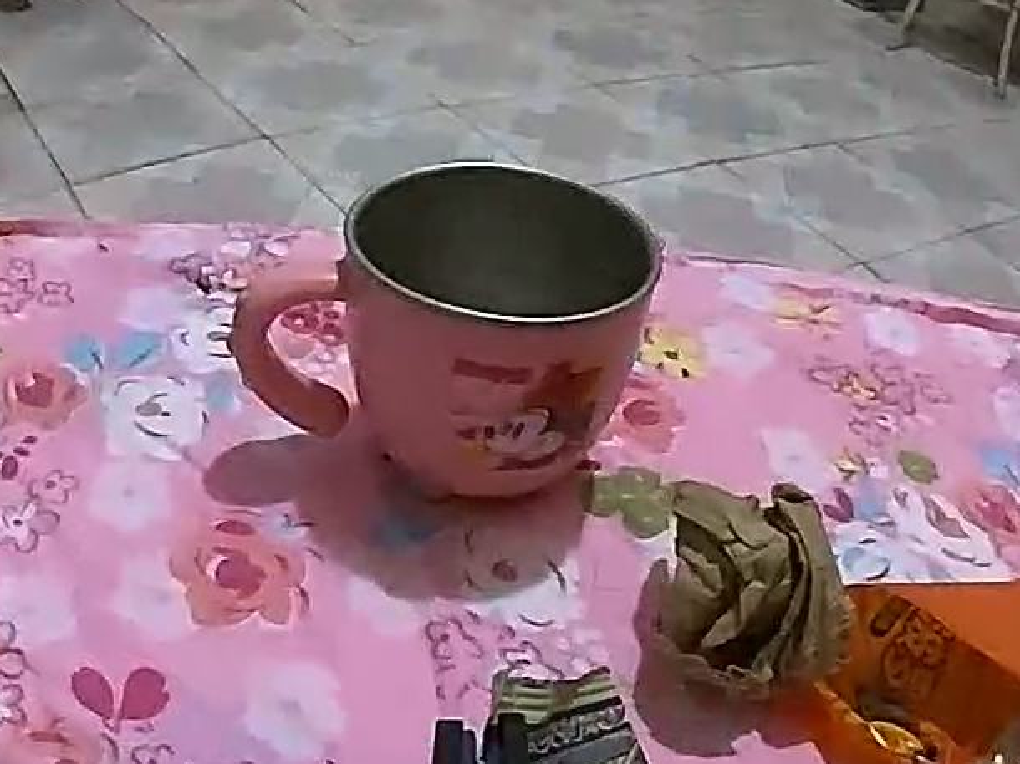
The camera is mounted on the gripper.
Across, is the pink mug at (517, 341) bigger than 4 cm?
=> yes
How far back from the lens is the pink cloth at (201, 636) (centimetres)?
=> 24.0 cm, roughly.
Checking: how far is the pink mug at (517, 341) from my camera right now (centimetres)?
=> Somewhere near 22.8 cm.
